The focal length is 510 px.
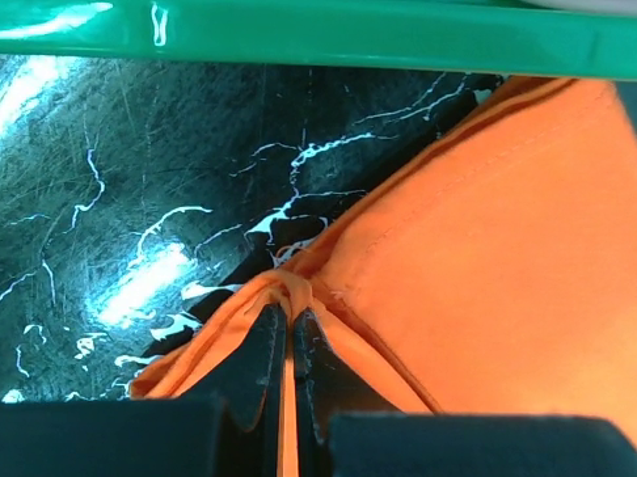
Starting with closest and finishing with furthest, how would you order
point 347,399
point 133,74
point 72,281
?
1. point 347,399
2. point 133,74
3. point 72,281

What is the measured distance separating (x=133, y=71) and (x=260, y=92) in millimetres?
37

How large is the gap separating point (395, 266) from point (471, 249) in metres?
0.028

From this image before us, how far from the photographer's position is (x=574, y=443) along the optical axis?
1.27 inches

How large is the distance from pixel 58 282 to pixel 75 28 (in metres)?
0.107

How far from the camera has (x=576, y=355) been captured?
21.2cm

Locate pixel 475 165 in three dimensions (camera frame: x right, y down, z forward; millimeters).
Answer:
(52, -24, 171)

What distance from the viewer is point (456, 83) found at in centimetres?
16.4

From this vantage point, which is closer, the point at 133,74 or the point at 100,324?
the point at 133,74

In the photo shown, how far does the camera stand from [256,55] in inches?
3.56

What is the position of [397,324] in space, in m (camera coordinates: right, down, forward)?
(0.029, 0.032, 0.190)

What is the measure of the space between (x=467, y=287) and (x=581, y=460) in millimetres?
163

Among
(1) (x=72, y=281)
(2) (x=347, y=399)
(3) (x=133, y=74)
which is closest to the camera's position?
(2) (x=347, y=399)

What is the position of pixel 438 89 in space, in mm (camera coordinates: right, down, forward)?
(38, -47, 164)

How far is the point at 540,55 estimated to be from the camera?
0.324ft

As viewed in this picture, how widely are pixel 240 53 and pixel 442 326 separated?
0.138 metres

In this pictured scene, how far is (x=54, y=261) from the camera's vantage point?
163 millimetres

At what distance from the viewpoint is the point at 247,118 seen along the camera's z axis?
157mm

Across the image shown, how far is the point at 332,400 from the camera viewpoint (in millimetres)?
83

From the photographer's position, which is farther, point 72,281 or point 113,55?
point 72,281

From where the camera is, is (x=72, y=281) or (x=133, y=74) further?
(x=72, y=281)

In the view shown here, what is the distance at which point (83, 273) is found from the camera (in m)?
0.166

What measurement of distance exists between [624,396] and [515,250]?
0.099m
